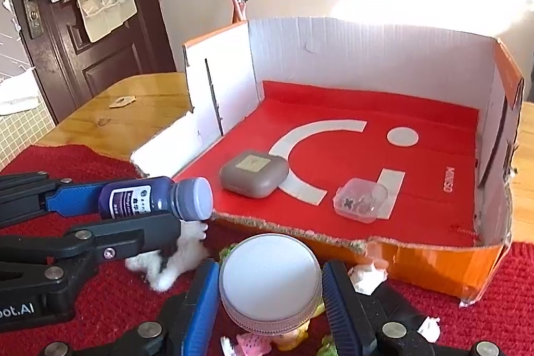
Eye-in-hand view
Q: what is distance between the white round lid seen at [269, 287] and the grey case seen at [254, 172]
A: The distance of the white round lid from the grey case is about 14.7 cm.
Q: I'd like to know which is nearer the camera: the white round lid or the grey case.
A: Looking at the white round lid and the grey case, the camera sits closer to the white round lid.
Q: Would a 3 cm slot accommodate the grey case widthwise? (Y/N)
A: N
